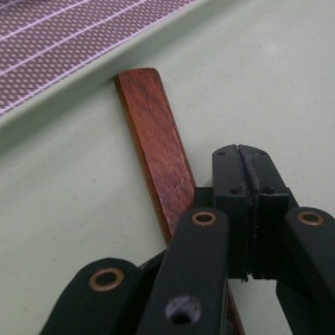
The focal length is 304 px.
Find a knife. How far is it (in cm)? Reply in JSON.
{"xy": [156, 150], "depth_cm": 10.6}
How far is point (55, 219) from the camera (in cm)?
9.3
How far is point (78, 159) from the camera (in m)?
0.10
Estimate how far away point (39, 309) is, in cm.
8.4
